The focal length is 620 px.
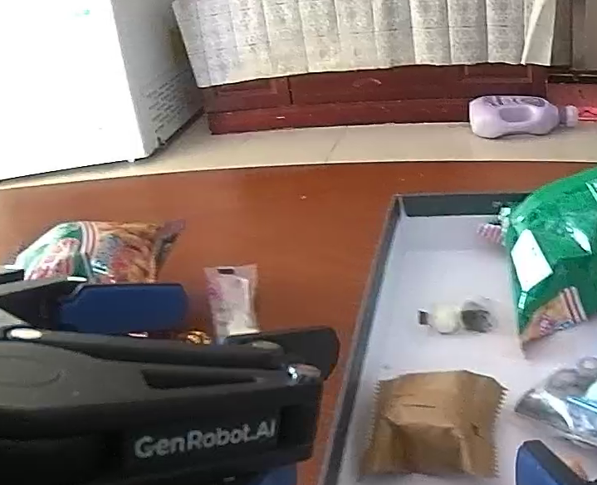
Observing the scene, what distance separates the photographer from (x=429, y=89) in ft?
6.069

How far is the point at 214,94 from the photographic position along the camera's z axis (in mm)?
2082

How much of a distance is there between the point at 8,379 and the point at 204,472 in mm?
41

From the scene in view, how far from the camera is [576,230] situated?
0.273 m

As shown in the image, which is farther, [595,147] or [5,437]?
[595,147]

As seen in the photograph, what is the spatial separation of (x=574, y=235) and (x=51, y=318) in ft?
0.762

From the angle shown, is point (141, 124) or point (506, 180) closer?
point (506, 180)

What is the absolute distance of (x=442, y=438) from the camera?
21.9 cm

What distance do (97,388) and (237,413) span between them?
0.028m

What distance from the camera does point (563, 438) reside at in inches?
8.86

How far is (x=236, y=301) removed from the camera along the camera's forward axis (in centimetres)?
36.6

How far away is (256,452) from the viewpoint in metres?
0.118

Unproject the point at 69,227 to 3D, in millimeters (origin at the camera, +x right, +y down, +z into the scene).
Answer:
(-140, -11, 356)

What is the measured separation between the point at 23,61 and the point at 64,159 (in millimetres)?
391

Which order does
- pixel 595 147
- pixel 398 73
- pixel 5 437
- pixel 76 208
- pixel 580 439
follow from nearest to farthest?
1. pixel 5 437
2. pixel 580 439
3. pixel 76 208
4. pixel 595 147
5. pixel 398 73

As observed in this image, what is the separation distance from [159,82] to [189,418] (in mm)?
2117

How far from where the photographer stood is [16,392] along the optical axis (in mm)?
97

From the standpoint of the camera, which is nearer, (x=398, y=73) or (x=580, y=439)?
(x=580, y=439)

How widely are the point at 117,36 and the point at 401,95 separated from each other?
3.040ft

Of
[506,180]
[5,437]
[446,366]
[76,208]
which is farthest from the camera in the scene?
[76,208]

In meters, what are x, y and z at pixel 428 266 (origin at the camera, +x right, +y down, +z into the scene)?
(0.078, 0.014, 0.365)

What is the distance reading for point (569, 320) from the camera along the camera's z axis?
0.291 meters

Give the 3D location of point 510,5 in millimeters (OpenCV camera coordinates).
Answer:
(582, -702, 1608)
